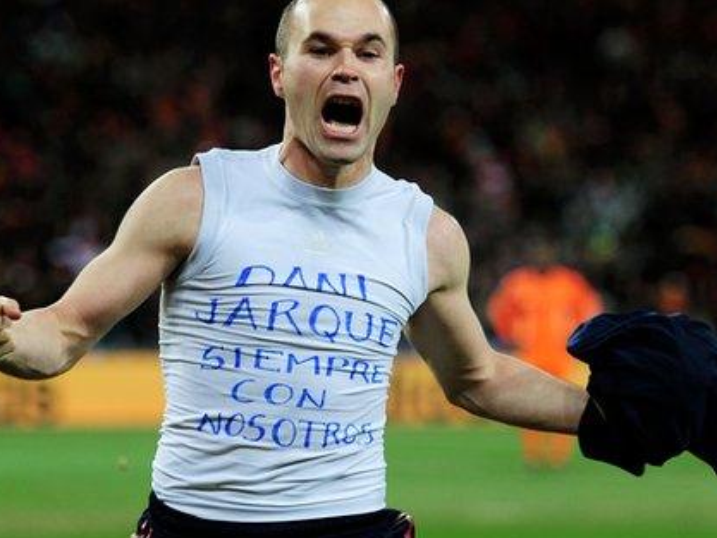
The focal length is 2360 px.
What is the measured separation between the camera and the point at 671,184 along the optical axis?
1100 inches

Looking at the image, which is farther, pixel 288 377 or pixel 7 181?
pixel 7 181

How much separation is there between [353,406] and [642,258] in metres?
21.6

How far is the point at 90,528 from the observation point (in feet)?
50.2

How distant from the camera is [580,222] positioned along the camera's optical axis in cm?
2766

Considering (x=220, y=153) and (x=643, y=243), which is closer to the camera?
(x=220, y=153)

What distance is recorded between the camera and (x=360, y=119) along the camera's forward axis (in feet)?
17.5

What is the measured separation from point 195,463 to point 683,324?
123cm

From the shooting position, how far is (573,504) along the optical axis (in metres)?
17.3

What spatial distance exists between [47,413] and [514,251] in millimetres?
5379

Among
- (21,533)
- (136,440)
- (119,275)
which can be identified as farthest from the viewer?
(136,440)

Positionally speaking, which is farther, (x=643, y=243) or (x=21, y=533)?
(x=643, y=243)

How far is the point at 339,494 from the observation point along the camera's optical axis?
532 cm

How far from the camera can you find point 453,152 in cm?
2838

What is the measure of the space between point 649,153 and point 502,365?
23.6 metres

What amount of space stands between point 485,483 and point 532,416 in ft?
44.1

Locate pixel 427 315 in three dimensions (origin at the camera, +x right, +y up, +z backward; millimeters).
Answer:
(165, -111, -5648)

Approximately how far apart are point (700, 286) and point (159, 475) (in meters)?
21.6

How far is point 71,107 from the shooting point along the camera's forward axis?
27.4 metres

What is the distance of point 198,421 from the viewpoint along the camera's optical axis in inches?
209

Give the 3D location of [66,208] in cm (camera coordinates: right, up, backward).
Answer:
(-313, 65, -2531)

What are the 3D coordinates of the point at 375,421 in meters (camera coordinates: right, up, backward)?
(0.04, -0.35, -5.46)

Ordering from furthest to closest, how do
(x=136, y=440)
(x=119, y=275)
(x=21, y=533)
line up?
(x=136, y=440) > (x=21, y=533) > (x=119, y=275)
